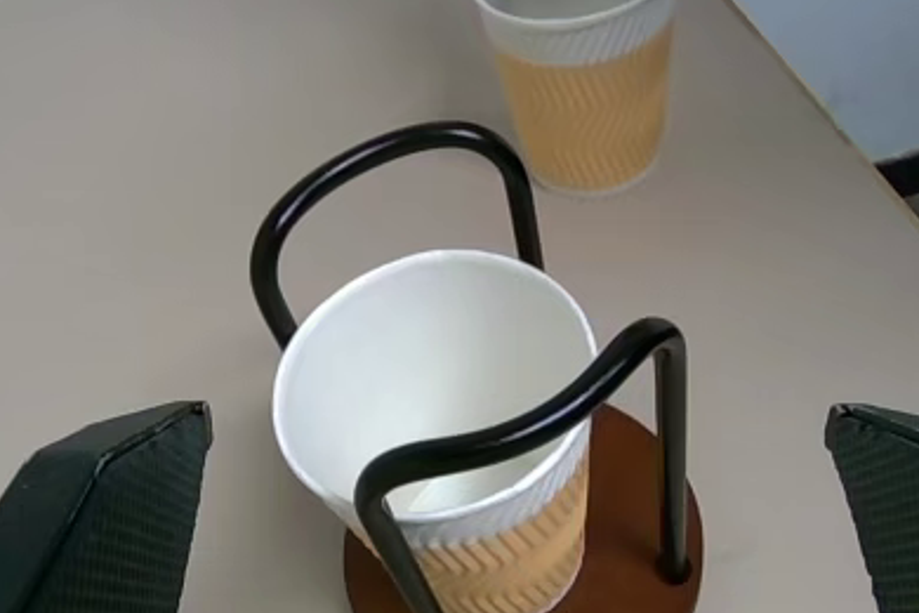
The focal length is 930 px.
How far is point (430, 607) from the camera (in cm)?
20.6
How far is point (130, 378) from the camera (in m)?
0.355
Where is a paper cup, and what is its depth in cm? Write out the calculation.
Position in the image: (578, 36)
Edge pixels: (496, 49), (670, 49)
Size in the image = 670 - 496 = 174 px
Actual size ≈ 6.0 cm
Depth = focal length * actual size / size in the image = 930 * 6.0 / 174 = 32.1 cm
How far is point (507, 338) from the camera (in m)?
0.229
